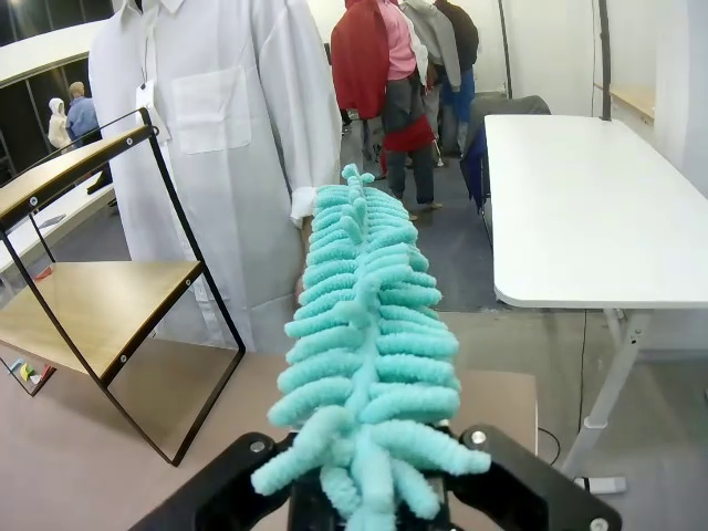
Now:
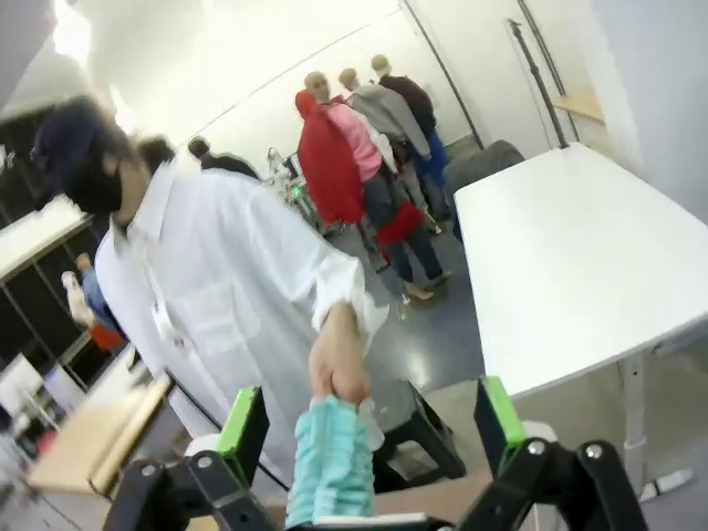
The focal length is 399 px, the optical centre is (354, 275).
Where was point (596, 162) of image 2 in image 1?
[637, 142]
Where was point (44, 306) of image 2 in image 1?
[23, 127]
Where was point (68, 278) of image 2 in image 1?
[55, 104]
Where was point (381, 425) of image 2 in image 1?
hidden
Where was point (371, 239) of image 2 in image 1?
[372, 147]
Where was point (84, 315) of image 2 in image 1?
[59, 142]
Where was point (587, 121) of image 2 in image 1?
[629, 113]
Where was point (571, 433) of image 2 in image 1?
hidden
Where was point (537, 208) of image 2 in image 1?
[570, 154]
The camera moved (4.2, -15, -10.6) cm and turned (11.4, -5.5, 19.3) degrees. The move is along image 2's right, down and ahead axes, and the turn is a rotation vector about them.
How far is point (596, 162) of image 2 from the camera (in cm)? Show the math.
Match in image 1: (637, 142)
Lens distortion: too large to triangulate
Estimated depth ≈ 113.7 cm
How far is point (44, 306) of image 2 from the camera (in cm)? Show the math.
Match in image 1: (23, 127)
Lens distortion: too large to triangulate
Estimated depth ≈ 575.5 cm
